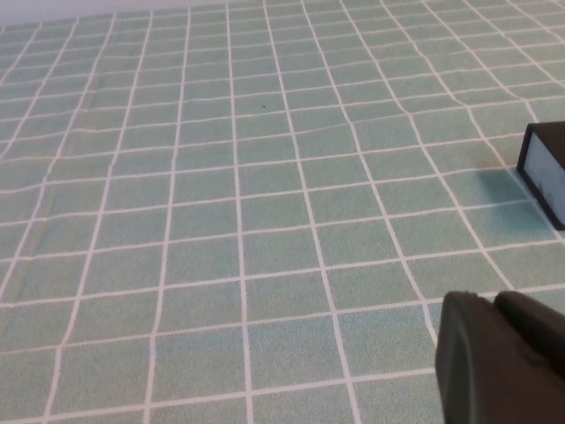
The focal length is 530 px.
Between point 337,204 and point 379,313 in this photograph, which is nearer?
point 379,313

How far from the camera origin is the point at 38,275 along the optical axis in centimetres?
33.7

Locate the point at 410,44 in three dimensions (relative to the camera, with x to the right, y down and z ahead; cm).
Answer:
(13.7, -18.4, 56.3)

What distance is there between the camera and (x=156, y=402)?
0.26m

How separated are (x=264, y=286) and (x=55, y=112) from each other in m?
0.32

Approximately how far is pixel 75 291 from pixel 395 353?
0.19 metres

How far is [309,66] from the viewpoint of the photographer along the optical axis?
54.2cm

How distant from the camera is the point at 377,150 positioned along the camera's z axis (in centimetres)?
41.3

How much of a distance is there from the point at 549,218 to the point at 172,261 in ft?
0.78

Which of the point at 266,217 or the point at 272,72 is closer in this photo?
the point at 266,217

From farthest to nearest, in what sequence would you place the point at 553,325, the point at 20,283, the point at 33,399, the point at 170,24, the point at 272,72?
the point at 170,24 > the point at 272,72 > the point at 20,283 > the point at 33,399 > the point at 553,325

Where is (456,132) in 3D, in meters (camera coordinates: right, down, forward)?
(0.140, -0.069, 0.423)

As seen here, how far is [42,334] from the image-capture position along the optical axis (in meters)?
0.30

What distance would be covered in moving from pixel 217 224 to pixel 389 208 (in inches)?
4.57

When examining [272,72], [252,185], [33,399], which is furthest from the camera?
[272,72]

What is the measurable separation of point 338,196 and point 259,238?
0.219 feet

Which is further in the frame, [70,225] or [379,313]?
[70,225]

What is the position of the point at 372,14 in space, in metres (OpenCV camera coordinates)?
(0.112, -0.244, 0.639)

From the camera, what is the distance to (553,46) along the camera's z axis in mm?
527

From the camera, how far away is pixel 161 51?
608mm

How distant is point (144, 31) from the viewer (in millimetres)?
661

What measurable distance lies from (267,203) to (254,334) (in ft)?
0.37

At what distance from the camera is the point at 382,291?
0.30 m
